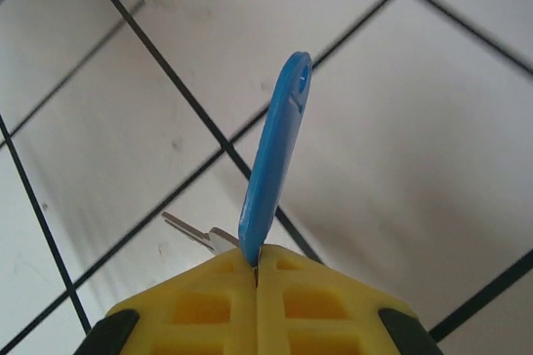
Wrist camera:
Q1. Let me know the length of the blue tag.
A) 0.073m B) 0.116m C) 0.046m
A1. C)

Q2. Which is more close to camera, the blue tag or the key?
A) the blue tag B) the key
A2. A)

